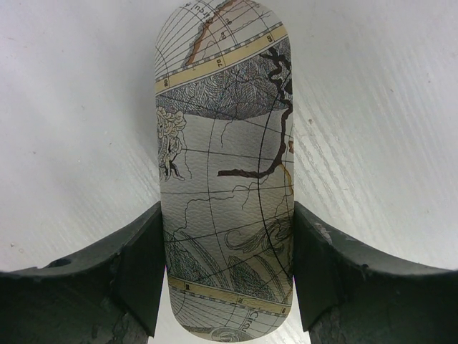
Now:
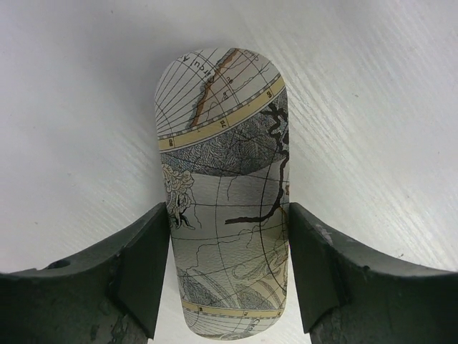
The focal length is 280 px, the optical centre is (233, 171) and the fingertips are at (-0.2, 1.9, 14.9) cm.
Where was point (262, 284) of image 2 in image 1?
[261, 261]
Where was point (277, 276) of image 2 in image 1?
[279, 254]
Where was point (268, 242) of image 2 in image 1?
[267, 205]
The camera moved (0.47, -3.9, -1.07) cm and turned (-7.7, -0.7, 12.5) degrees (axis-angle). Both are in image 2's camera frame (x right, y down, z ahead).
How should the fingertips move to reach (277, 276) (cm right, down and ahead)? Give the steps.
Same point in image 1: (279, 254)
Lens distortion: small
Without the rotation = (279, 254) rotated by (7.7, 0.7, -12.5) degrees = (294, 203)
Parallax in y = 203 - 276 = -73 px
Pixels from centre = 203 - 171 = 32 px
Depth = (focal length × move down - pixels from centre × move ahead) / parallax = (280 × (-3.9) - 32 × (-1.07)) / (-73) = (-1092 - (-34.24)) / (-73) = -1057.76 / (-73) = 14.5 cm
Right of the camera = (x - centre x) × depth / focal length = (277 - 233) × 14.5 / 280 = 2.3 cm
Down from the camera = (y - centre y) × depth / focal length = (276 - 171) × 14.5 / 280 = 5.4 cm
Offset = (right, down, depth) - fingertips = (2.3, 5.4, 14.5) - (-0.2, 1.9, 14.9) = (2.5, 3.5, -0.4) cm
Would closing now pinch that exact spot? no
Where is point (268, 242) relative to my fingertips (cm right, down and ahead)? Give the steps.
Same point in image 1: (267, 205)
Lens distortion: small
Without the rotation = (267, 205) rotated by (7.7, 0.7, -12.5) degrees = (273, 159)
Parallax in y = 159 - 242 = -83 px
Pixels from centre = 159 - 171 = -12 px
Depth = (focal length × move down - pixels from centre × move ahead) / parallax = (280 × (-3.9) - (-12) × (-1.07)) / (-83) = (-1092 - 12.84) / (-83) = -1104.84 / (-83) = 13.3 cm
Right of the camera = (x - centre x) × depth / focal length = (268 - 233) × 13.3 / 280 = 1.7 cm
Down from the camera = (y - centre y) × depth / focal length = (242 - 171) × 13.3 / 280 = 3.4 cm
Offset = (right, down, depth) - fingertips = (1.7, 3.4, 13.3) - (-0.2, 1.9, 14.9) = (1.9, 1.5, -1.6) cm
Would closing now pinch that exact spot? yes
